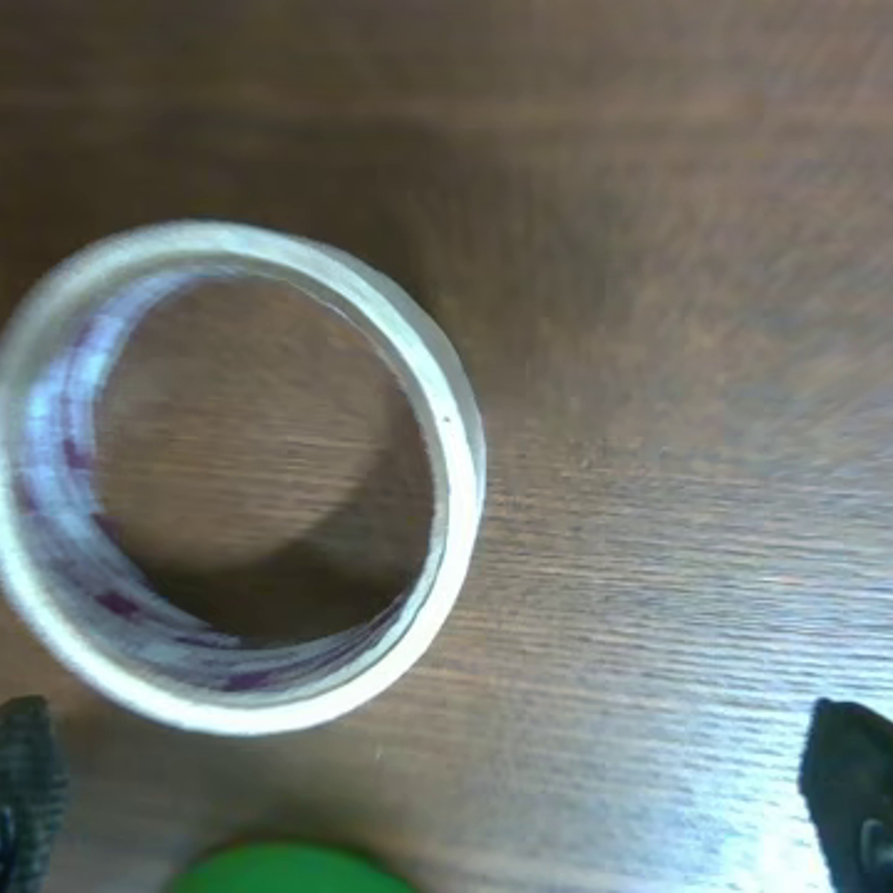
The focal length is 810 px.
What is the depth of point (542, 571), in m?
0.16
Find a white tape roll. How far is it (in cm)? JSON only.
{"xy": [167, 666], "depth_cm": 15.9}
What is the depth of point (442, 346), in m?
0.15
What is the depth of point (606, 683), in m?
0.16
